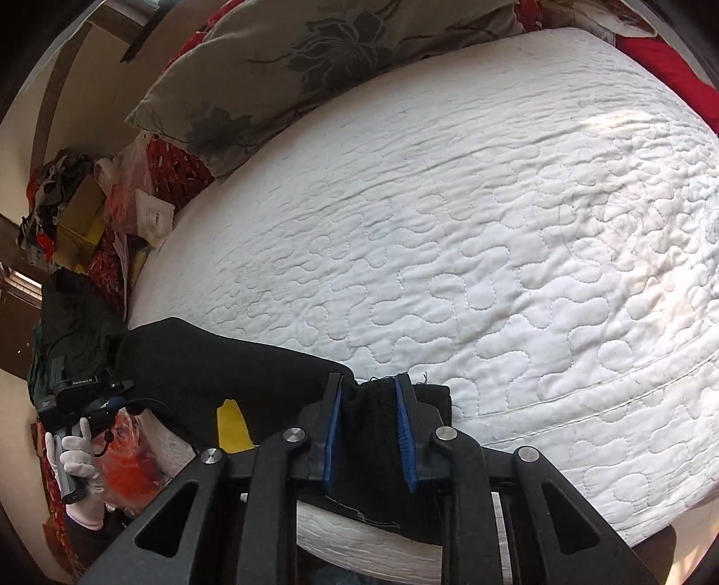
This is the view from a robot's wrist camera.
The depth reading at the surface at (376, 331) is 18 cm.
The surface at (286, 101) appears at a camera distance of 35 cm.
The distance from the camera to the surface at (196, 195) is 60 cm.
